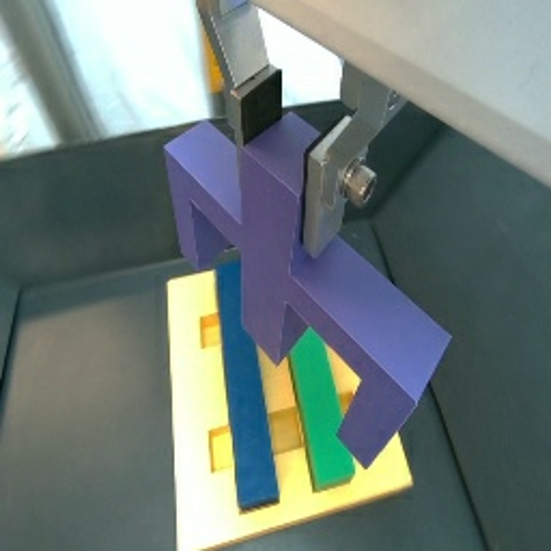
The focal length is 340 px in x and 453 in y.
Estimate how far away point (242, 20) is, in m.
0.121
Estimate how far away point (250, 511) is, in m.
0.317
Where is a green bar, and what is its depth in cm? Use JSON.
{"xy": [332, 463], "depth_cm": 31.1}
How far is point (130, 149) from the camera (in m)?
0.410
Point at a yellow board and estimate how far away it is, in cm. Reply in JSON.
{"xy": [209, 515], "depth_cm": 31.7}
